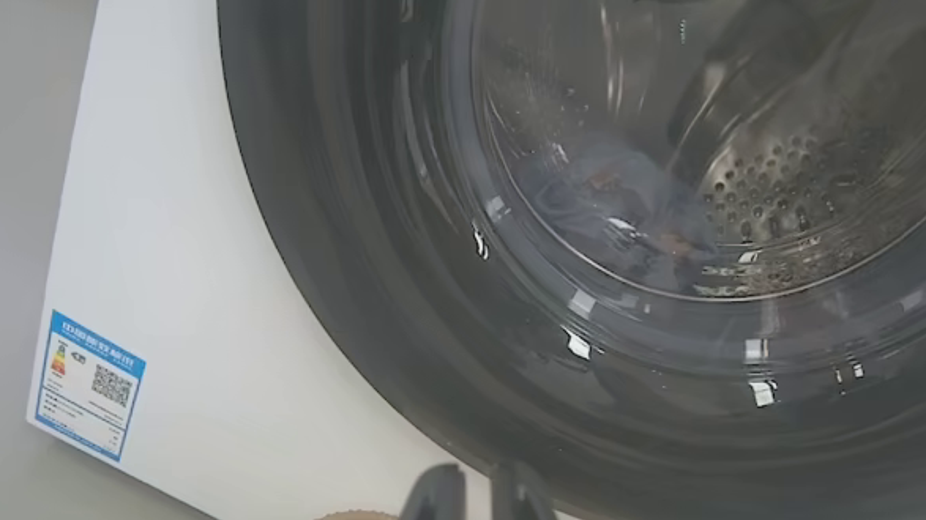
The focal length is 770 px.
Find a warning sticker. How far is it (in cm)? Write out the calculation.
Location: (90, 380)
Endpoints: (42, 374), (135, 399)
Apparent size = sqrt((135 - 42)^2 + (399 - 374)^2) = 96 px
Actual size: about 6.8 cm
Depth = focal length * actual size / apparent size = 770 * 6.8 / 96 = 54.5 cm
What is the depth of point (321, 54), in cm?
34.5
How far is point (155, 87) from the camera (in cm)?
38.8
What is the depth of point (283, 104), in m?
0.356
